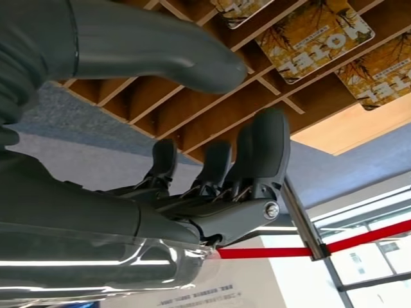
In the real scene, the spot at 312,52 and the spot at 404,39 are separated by 7.4 cm, point to point.
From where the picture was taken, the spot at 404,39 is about 17.8 cm away.
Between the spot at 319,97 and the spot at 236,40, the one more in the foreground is the spot at 236,40.
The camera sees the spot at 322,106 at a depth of 19.8 cm.
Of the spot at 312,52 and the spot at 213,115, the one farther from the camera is the spot at 213,115.
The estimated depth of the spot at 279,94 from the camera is 18.6 cm.
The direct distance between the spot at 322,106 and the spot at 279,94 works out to 3.8 cm.
